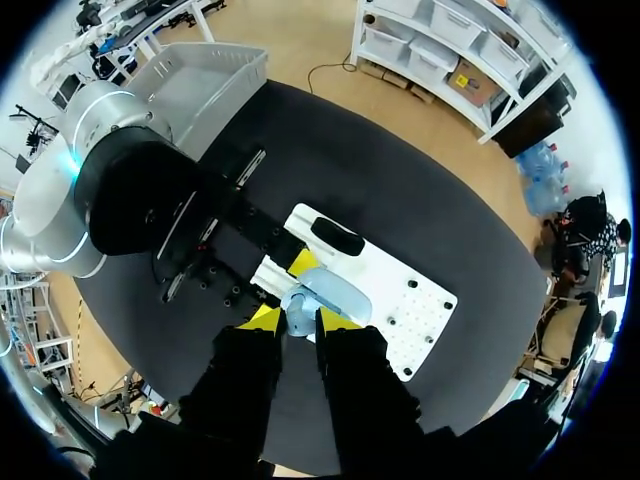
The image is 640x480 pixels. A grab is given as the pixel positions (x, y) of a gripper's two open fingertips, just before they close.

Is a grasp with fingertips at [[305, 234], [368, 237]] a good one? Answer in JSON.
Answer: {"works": false, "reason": "blocked"}

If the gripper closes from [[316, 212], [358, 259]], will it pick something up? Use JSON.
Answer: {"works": true}

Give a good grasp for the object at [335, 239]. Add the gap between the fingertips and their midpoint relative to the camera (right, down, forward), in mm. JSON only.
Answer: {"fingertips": [[309, 216], [362, 258]], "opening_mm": 89, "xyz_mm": [37, 6, 274]}

